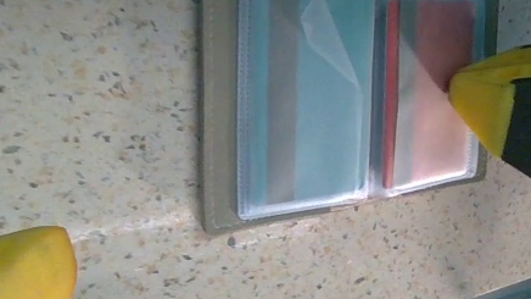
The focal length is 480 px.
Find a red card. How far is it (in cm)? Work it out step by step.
Pixel: (441, 65)
Edge pixels: (427, 182), (431, 0)
Size in the image = √((431 − 427)² + (182 − 0)²) = 182 px
True size ≈ 8.7 cm
Distance = focal length × true size / size in the image = 480 × 8.7 / 182 = 22.9 cm
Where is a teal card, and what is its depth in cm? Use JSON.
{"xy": [318, 108], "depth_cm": 19.7}
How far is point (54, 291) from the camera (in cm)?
8.7
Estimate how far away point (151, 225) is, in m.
0.18
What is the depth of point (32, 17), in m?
0.15
